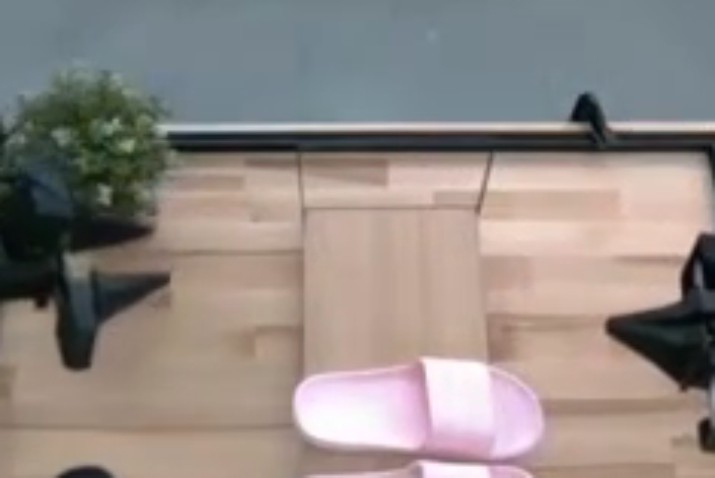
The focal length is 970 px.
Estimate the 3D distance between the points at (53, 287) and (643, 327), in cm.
46.0
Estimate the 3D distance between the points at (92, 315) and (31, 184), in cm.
10.3
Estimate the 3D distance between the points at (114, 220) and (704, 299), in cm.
47.7
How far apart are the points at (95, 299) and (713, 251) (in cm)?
49.2
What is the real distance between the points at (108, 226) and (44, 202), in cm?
11.0
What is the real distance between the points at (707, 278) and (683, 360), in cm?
8.2
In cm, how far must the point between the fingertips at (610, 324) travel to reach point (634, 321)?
1.9
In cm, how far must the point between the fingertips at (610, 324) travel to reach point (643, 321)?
2.6
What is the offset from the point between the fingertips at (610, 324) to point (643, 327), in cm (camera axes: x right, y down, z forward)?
2.3, 0.2, -1.3
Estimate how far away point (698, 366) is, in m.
0.743
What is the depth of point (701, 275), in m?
0.809
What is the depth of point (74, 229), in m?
0.792
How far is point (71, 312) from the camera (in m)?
0.700
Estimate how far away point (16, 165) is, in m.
0.719
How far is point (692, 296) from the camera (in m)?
0.768
